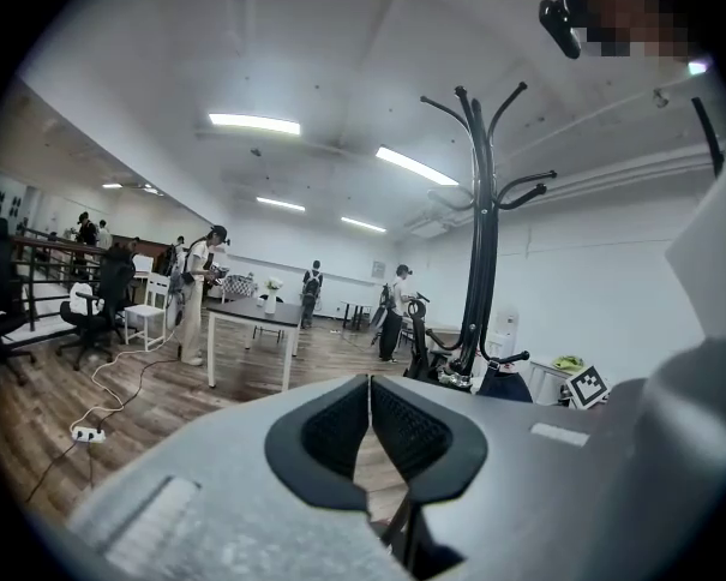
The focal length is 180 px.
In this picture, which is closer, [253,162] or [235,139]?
[235,139]

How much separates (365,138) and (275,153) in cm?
191.5

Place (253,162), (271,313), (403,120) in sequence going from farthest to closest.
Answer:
(253,162), (403,120), (271,313)

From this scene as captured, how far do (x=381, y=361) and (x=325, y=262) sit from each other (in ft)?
12.131

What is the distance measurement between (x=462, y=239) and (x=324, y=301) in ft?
14.300

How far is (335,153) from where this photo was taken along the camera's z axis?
2974 millimetres

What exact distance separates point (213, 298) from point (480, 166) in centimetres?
682.6

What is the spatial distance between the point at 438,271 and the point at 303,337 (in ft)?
11.871

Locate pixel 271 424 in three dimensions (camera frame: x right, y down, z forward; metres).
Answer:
(-0.035, 0.051, 0.056)

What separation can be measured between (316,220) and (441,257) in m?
3.960

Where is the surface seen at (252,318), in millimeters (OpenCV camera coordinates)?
(-958, 247, 1432)

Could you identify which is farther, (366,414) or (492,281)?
(492,281)

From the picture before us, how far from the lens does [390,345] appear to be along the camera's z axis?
320.7cm

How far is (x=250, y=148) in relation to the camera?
2.825 meters

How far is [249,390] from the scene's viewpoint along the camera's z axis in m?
1.548

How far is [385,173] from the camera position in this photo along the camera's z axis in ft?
10.995

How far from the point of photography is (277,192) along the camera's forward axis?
4552 millimetres

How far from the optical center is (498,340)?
7.361 feet

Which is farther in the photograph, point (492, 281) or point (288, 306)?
point (288, 306)

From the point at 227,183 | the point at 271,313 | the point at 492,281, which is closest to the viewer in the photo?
the point at 492,281

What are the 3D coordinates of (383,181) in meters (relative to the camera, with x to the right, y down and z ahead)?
(0.445, -2.430, 3.658)

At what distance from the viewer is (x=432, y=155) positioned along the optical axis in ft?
8.782

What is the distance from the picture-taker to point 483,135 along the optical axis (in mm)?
321
